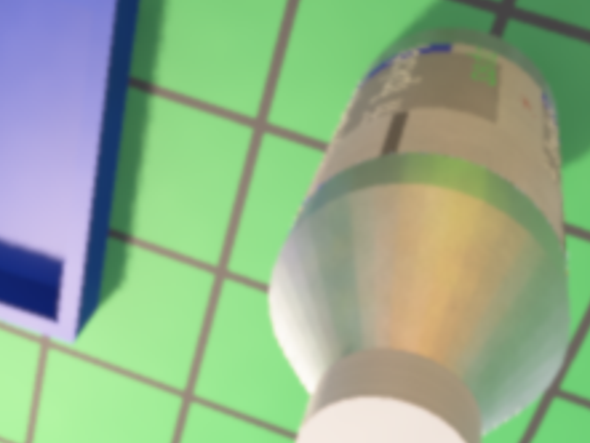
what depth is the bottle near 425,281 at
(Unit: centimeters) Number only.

16.9

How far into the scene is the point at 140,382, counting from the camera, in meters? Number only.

0.357

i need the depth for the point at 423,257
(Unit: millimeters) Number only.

171

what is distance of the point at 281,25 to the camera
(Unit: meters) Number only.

0.277

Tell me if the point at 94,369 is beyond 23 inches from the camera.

nope

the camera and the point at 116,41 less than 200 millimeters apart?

nope

